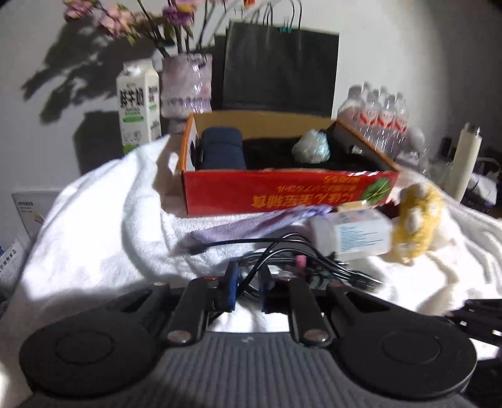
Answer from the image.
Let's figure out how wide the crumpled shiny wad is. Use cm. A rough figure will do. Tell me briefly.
The crumpled shiny wad is approximately 7 centimetres in width.
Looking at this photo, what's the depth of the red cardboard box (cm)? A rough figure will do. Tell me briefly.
Seen from the camera, the red cardboard box lies at a depth of 30 centimetres.
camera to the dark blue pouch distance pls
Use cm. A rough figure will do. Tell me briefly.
The depth of the dark blue pouch is 36 centimetres.
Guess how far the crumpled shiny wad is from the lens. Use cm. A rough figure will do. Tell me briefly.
Seen from the camera, the crumpled shiny wad lies at a depth of 36 centimetres.
